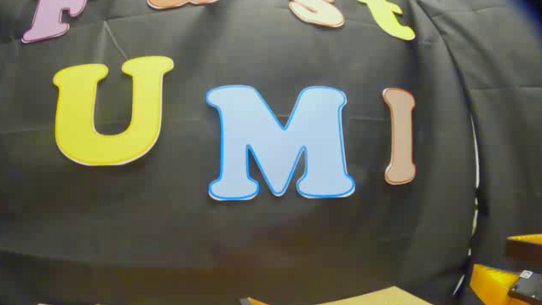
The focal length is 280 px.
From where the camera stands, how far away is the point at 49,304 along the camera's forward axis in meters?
0.446

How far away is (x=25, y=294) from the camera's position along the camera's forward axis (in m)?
0.424

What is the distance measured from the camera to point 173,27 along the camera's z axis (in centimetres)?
72.8

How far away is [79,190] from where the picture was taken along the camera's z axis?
1.801 ft

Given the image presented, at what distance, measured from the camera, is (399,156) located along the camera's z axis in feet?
2.621

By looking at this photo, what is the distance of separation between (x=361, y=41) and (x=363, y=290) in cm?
92.2

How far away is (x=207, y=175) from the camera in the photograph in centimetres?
66.6

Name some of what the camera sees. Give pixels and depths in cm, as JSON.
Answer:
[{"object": "black cloth booth wall", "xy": [172, 238], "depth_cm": 60.4}]

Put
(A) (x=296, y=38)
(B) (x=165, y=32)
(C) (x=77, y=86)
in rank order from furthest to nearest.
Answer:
1. (A) (x=296, y=38)
2. (B) (x=165, y=32)
3. (C) (x=77, y=86)

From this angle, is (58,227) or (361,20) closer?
(58,227)

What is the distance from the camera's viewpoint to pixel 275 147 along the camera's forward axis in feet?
2.332

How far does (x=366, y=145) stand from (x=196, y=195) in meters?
0.526

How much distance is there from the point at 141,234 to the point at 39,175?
33.9cm

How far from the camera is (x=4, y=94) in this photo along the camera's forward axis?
1.725ft

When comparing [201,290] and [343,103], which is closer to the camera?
[201,290]

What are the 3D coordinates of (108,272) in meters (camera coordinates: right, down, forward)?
(-0.389, 0.343, 0.530)

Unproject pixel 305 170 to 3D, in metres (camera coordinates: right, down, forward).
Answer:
(0.093, 0.052, 0.726)

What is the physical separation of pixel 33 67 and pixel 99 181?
1.652 ft
